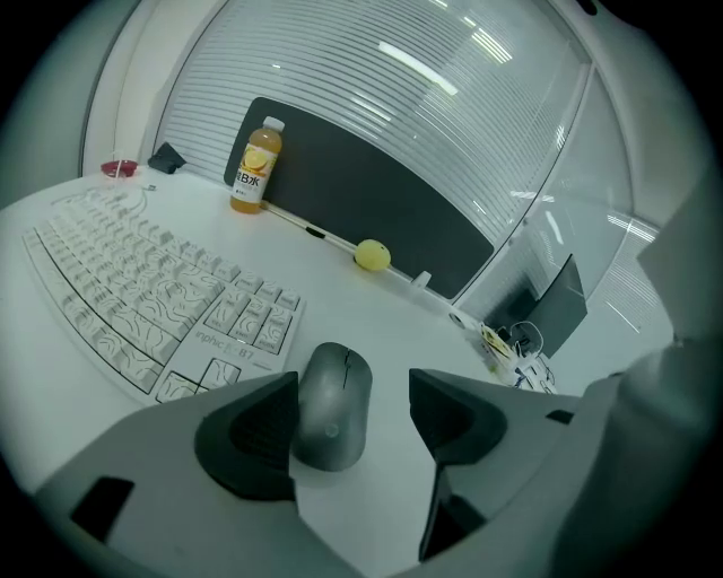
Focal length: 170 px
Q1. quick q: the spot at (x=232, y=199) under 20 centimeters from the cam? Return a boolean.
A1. False

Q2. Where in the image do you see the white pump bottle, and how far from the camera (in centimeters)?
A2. There isn't a white pump bottle in this view.

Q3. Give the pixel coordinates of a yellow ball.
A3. (x=373, y=255)

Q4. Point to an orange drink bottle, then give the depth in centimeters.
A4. (x=255, y=165), 23.6 centimeters

